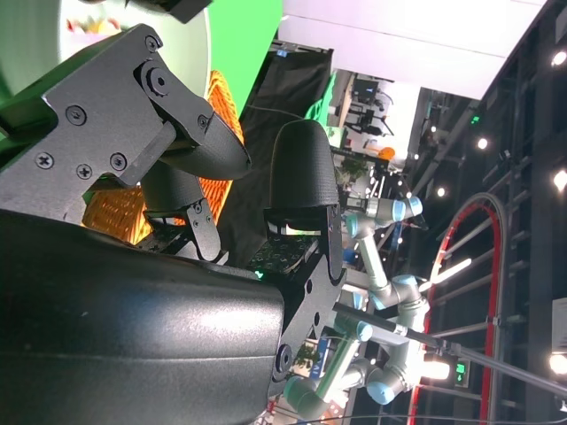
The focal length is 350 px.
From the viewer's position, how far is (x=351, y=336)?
1.464 m

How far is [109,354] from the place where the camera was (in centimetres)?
7.2

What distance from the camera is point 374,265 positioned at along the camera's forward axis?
5.133 ft

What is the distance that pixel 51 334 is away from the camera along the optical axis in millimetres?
65

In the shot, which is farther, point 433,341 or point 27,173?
point 433,341

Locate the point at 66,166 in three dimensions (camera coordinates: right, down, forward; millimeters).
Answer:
(-60, -12, 92)

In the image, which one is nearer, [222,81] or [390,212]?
[222,81]

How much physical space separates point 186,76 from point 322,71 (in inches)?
47.45

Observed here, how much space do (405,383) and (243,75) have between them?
61.13 inches

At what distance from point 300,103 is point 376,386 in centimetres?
133.3

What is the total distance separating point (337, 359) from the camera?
4.818 ft

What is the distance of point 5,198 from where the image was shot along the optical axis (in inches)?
3.19

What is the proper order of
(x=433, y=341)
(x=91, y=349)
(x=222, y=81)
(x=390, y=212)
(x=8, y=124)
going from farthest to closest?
(x=390, y=212), (x=433, y=341), (x=222, y=81), (x=8, y=124), (x=91, y=349)

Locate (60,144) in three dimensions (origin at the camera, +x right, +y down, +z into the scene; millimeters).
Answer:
(-61, -18, 91)

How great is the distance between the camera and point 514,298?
3.596 m

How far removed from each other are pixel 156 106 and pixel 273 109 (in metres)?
1.349

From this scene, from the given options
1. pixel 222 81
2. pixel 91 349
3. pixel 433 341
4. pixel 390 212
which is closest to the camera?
pixel 91 349

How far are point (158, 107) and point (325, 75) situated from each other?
1.464 meters

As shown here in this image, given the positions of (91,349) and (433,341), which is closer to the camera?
(91,349)

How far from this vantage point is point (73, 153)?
0.309 ft

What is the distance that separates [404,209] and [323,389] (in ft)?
2.620

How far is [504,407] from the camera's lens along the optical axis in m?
3.196

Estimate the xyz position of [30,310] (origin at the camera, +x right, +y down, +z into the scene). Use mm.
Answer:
(-48, 19, 64)
